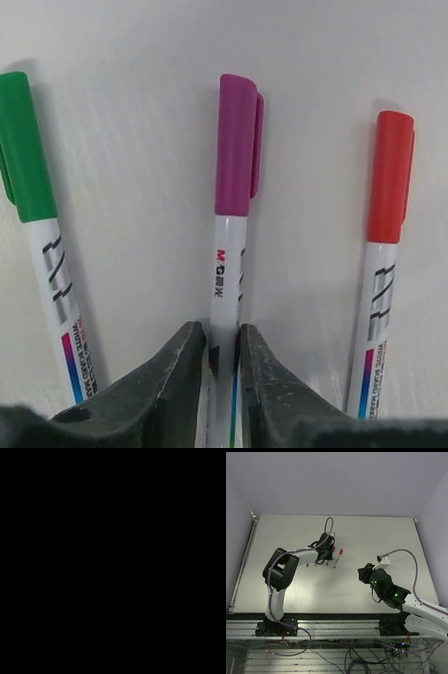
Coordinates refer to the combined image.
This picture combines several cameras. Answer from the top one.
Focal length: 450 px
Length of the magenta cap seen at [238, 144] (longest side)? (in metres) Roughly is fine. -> It's 0.04 metres long.
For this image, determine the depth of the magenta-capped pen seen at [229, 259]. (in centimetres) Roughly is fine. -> The camera is 14 centimetres from the magenta-capped pen seen at [229, 259].
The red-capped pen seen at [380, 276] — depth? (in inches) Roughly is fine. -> Estimated at 6 inches.
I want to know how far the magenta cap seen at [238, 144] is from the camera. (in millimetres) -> 137 millimetres from the camera.
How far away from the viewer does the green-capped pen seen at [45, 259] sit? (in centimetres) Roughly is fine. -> Roughly 14 centimetres.
